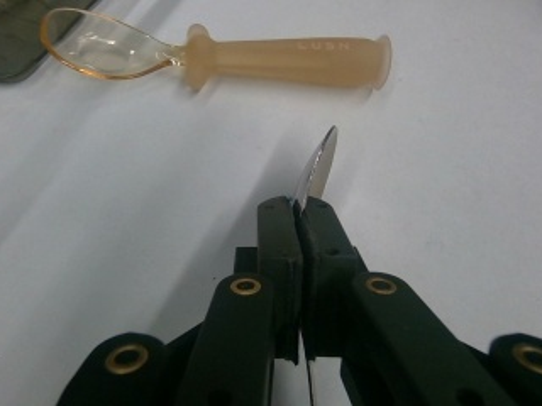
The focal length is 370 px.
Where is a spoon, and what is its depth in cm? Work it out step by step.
Position in the image: (100, 46)
Edges: (41, 40), (389, 71)
Size in pixels = √((389 - 41)² + (71 - 40)²) = 349 px
True size ≈ 13.6 cm
Distance from the camera = focal length · true size / size in pixels = 370 · 13.6 / 349 = 14.4 cm
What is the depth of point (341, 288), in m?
0.076
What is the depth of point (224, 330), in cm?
5.9
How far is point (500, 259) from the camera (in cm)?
13.3
